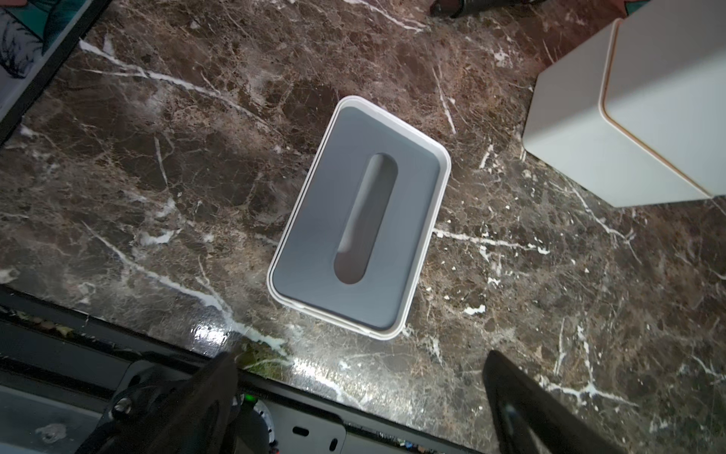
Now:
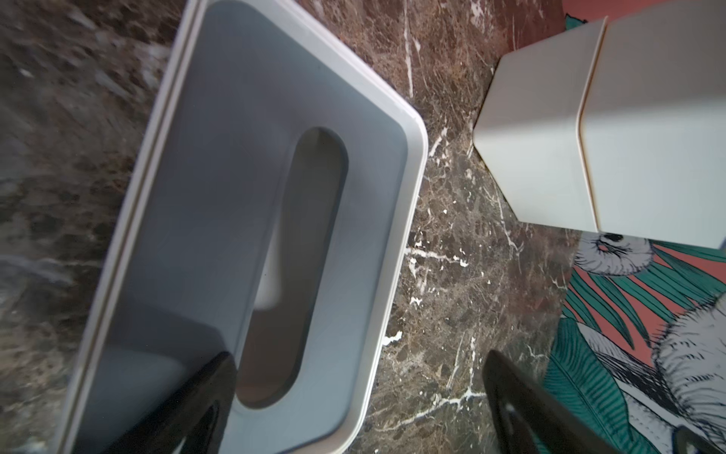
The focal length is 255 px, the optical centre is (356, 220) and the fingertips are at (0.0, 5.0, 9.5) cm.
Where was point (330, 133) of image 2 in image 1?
[388, 156]
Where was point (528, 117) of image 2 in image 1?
[562, 116]
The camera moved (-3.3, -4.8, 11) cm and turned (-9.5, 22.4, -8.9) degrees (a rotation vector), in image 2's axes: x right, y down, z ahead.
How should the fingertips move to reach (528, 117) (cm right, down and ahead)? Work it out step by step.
Match in image 1: (562, 116)
Lens distortion: small
With the camera's turn undone = (562, 116) rotated by (9.5, -22.4, 8.9) degrees = (453, 113)
Shift in x = 453 - 528 = -75 px
Pixels from centre = 453 - 356 = 97 px
Depth = (focal length * move right - pixels from centre * move ahead) / shift = (255 * (-3.3) - 97 * 11) / (-75) = (-841.5 - 1067) / (-75) = -1908.5 / (-75) = 25.4 cm
Right of the camera ~ 17.2 cm
Down from the camera ~ -9.6 cm
Offset = (right, down, depth) - fingertips = (17.2, -9.6, 25.4) - (0.0, 5.0, 9.5) = (17.2, -14.6, 15.9) cm
Between the fingers? no
